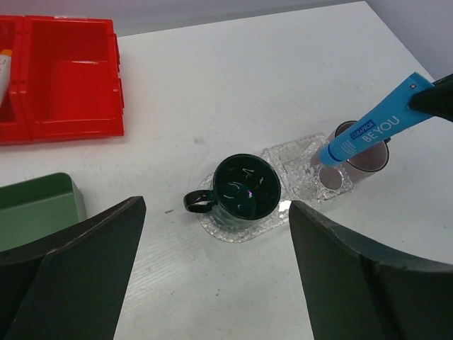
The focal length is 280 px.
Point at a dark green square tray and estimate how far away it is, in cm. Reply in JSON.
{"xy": [35, 206], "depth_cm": 36.5}
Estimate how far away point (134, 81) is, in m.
0.485
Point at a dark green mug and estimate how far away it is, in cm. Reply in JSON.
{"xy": [246, 185], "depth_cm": 41.2}
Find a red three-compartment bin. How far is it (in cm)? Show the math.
Position in the image: (71, 78)
Edge pixels: (62, 18), (62, 140)
Size in pixels = 140 - 18 = 122 px
Actual size ≈ 18.5 cm
Depth = focal length × actual size / size in pixels = 280 × 18.5 / 122 = 42.5 cm
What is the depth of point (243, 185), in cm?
41.5
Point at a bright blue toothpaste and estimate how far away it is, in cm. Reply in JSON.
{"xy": [368, 131], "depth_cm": 28.8}
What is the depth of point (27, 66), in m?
0.362
